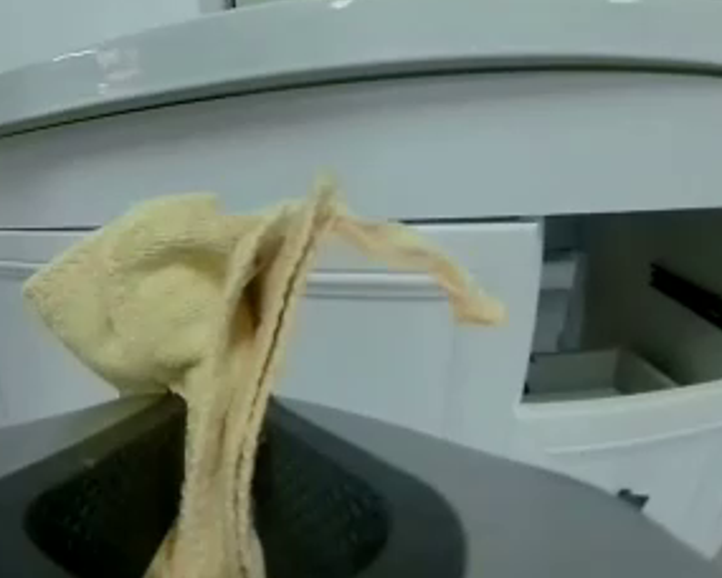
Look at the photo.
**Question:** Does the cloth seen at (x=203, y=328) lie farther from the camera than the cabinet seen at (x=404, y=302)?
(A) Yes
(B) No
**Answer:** (B) No

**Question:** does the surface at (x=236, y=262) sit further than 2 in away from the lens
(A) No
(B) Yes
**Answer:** (B) Yes

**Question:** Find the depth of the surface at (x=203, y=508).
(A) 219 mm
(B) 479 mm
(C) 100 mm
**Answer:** (C) 100 mm

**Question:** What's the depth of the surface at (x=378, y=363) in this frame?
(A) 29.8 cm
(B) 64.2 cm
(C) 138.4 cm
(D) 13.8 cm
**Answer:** (A) 29.8 cm

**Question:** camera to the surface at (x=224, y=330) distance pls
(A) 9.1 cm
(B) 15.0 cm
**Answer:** (A) 9.1 cm

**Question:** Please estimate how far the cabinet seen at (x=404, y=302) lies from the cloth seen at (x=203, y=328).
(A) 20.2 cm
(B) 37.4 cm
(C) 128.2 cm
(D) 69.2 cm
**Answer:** (A) 20.2 cm

